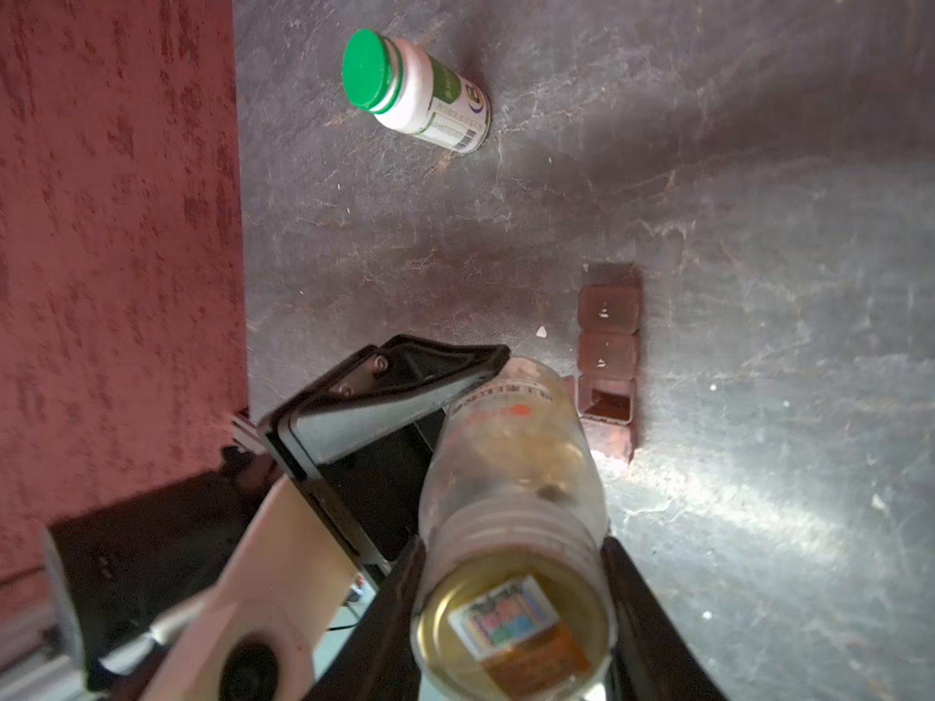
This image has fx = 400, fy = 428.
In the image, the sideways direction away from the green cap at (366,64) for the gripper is right.
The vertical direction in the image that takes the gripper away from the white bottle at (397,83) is down.
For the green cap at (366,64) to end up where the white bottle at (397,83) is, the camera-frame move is 17 mm right, 8 mm down and 5 mm forward.
